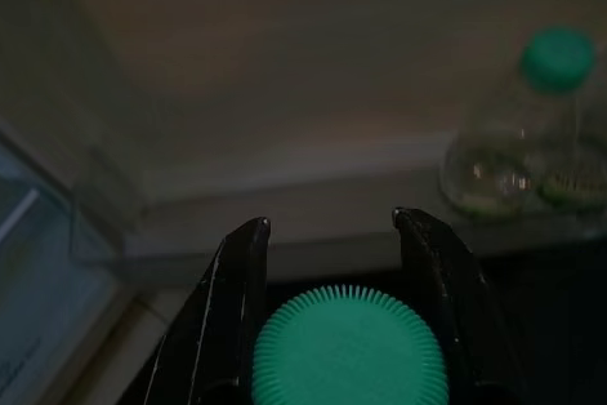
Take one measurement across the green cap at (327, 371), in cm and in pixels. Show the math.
Actual size ≈ 2.7 cm
Edge pixels: (253, 371), (447, 371)
Apparent size = 447 - 253 = 194 px
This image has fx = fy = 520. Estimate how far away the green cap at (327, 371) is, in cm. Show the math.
Distance = focal length × actual size / apparent size = 520 × 2.7 / 194 = 7.2 cm
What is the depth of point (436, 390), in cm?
6.9
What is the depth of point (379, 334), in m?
0.077
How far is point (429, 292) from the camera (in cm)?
8.3
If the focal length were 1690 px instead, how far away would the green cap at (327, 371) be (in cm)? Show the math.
Distance = focal length × actual size / apparent size = 1690 × 2.7 / 194 = 23.5 cm
